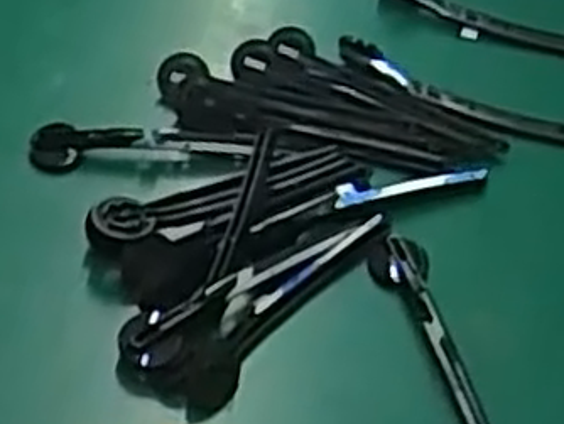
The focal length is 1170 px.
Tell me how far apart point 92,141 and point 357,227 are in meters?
0.075

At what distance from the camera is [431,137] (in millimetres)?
325

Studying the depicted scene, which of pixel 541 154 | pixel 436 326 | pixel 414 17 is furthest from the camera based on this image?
pixel 414 17

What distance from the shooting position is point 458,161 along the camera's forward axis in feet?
1.057

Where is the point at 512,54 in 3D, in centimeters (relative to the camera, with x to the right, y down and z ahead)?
(7.0, -4.8, 35.7)

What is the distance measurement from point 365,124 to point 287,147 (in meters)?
0.023

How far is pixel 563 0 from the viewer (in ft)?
1.220

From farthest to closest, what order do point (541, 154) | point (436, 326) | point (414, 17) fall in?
1. point (414, 17)
2. point (541, 154)
3. point (436, 326)

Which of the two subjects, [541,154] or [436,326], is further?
[541,154]

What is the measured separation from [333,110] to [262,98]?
0.066 feet

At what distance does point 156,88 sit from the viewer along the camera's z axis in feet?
1.080

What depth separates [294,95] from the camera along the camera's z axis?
1.082 feet

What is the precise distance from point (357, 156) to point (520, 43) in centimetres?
7.6

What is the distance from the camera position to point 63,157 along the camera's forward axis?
1.034 feet

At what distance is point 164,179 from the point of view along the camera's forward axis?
0.322 m

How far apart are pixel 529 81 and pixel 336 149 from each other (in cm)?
6.9

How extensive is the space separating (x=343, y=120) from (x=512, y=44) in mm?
69

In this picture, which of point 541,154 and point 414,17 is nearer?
point 541,154

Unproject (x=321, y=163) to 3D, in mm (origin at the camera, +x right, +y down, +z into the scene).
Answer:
(11, -13, 315)

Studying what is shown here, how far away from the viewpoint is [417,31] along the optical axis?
0.365m

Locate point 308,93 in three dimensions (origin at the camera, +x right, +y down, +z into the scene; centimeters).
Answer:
(0.7, -3.4, 33.1)

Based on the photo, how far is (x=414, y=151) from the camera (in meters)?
0.321
